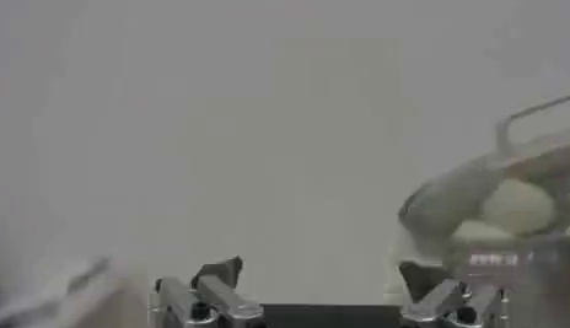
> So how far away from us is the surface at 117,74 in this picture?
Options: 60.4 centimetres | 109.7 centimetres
60.4 centimetres
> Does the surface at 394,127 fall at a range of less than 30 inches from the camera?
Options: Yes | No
Yes
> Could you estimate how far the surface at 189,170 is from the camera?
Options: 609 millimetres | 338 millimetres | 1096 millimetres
609 millimetres
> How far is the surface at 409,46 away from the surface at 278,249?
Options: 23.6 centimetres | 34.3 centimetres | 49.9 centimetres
34.3 centimetres
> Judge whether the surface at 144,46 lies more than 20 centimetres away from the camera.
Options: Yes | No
Yes
